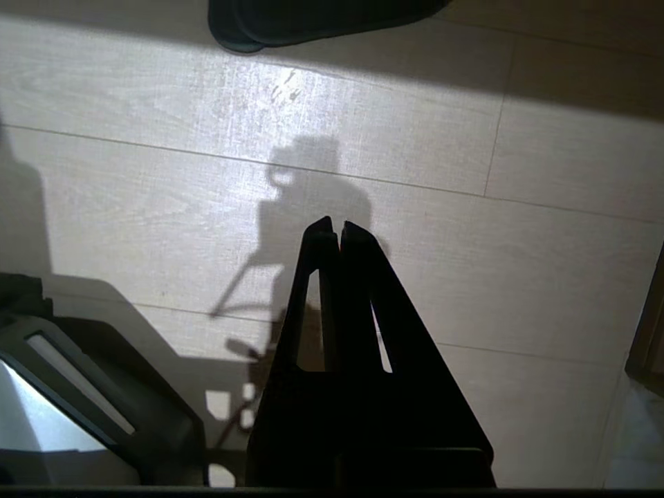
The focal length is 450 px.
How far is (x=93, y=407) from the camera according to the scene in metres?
0.343

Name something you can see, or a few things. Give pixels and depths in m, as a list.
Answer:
- slippers [317,21]: 0.503 m

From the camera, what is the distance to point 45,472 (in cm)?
31.9

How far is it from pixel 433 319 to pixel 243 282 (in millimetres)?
252

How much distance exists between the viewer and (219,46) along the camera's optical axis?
51.8cm

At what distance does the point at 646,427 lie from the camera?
65.1cm

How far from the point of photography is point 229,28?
1.645ft

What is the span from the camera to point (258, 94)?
0.531 metres

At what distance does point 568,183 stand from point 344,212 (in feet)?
0.947

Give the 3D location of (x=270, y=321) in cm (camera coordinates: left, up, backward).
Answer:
(8.1, -9.4, -57.3)

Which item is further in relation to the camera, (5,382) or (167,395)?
(167,395)

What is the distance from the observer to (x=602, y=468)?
655mm

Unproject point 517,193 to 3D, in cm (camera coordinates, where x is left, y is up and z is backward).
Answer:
(-23.3, 7.1, -57.8)

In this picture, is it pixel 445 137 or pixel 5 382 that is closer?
pixel 5 382

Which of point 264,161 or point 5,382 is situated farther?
point 264,161

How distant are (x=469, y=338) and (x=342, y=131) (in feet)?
1.039

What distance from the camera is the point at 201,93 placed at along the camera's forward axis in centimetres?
52.4

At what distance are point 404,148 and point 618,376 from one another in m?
0.435
